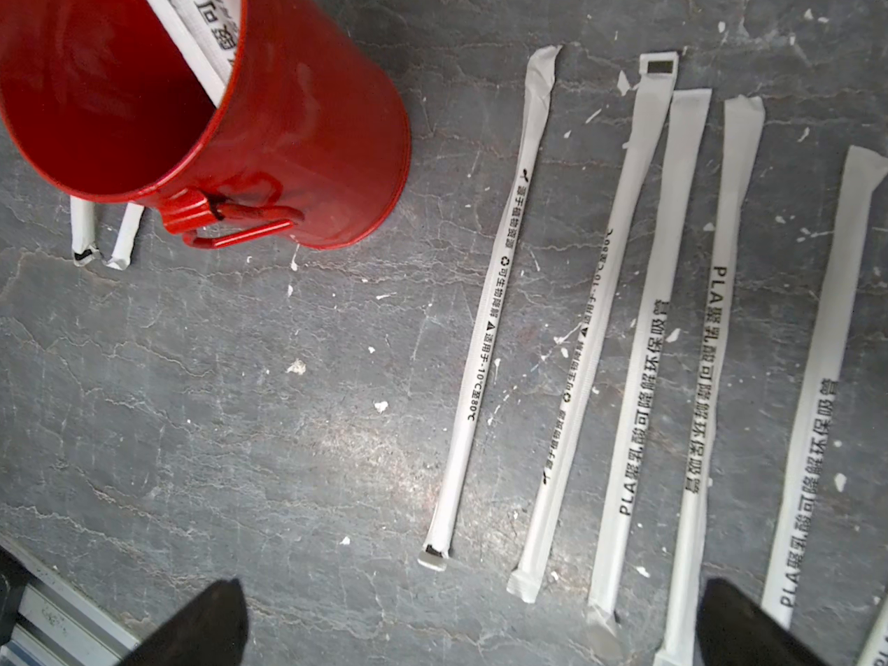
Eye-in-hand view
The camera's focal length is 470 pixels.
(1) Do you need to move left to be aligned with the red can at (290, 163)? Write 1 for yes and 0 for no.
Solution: 1
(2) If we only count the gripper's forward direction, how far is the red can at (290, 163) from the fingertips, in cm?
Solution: 10.2cm
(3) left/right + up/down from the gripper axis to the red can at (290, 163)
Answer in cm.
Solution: left by 6.4cm, then up by 6.5cm
